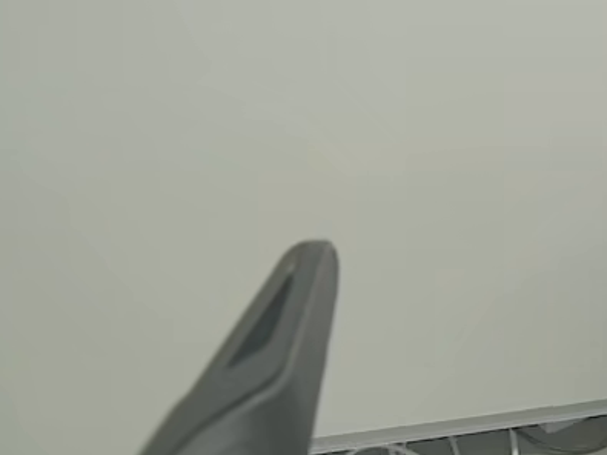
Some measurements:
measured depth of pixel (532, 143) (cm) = 63.6
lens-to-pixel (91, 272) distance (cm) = 68.0
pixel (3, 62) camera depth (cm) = 60.7
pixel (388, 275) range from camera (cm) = 68.9
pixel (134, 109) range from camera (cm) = 62.2
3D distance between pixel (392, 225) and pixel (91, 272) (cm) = 24.9
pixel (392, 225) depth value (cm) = 66.7
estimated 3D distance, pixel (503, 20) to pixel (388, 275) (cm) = 24.9
